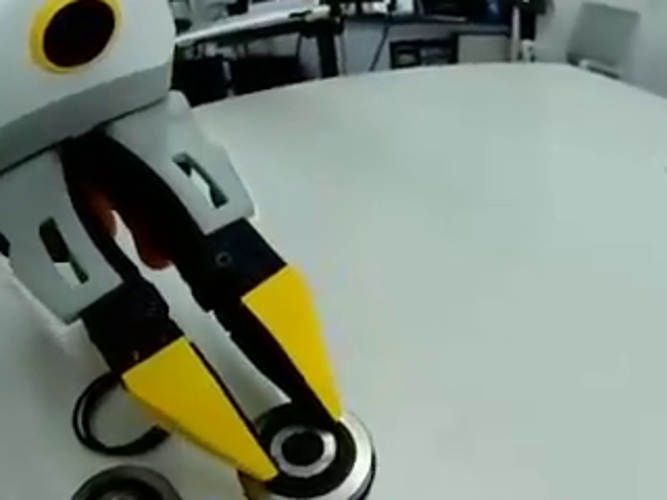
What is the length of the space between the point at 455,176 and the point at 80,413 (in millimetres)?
296

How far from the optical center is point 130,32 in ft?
0.38

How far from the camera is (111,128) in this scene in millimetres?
138

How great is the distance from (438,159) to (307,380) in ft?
0.91

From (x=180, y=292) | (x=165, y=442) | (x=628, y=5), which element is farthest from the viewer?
(x=628, y=5)

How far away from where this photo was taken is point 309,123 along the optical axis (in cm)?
45.9

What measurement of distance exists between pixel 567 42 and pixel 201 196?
94.85 inches

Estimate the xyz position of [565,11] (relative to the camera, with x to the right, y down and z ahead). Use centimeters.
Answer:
(121.0, -126.8, 182.3)

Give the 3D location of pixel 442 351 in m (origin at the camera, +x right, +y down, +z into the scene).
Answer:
(0.047, 0.042, 0.179)

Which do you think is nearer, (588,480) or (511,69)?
(588,480)

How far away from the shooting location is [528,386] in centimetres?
16.0

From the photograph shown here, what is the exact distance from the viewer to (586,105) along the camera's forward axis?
1.899 feet

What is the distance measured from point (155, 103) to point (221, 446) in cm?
12.2

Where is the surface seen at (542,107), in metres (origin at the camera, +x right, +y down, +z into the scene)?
(0.289, -0.202, 0.540)

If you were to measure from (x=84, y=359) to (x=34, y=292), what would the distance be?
0.09 metres

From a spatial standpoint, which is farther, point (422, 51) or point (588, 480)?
point (422, 51)

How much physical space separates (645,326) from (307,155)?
0.29 metres

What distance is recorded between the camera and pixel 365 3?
2492 mm

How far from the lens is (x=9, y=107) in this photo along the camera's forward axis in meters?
0.10

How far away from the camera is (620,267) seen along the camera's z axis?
0.23 m

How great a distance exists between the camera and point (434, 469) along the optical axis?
13.2 cm

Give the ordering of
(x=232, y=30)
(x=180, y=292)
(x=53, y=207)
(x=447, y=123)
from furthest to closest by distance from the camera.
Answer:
(x=232, y=30) → (x=447, y=123) → (x=180, y=292) → (x=53, y=207)

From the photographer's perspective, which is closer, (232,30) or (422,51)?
(232,30)
